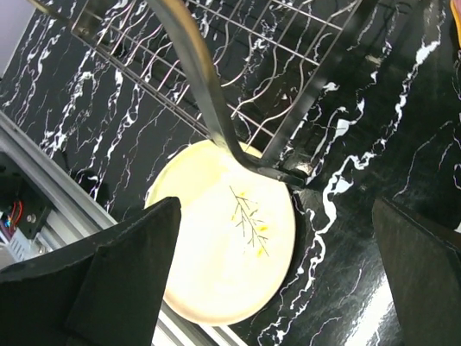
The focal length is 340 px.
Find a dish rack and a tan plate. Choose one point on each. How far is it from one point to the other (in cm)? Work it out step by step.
Dish rack: at (273, 13), depth ≈ 42.1 cm
Tan plate: at (236, 235), depth ≈ 38.1 cm
Offset in the image plane ≈ 27.1 cm
Depth offset = 42.1 − 38.1 = 4.0 cm
Distance = √(offset in the image plane² + depth offset²) = √(27.1² + 4.0²) = 27.4 cm
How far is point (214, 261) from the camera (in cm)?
38.7
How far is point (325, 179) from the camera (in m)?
0.356
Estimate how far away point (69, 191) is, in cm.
52.6
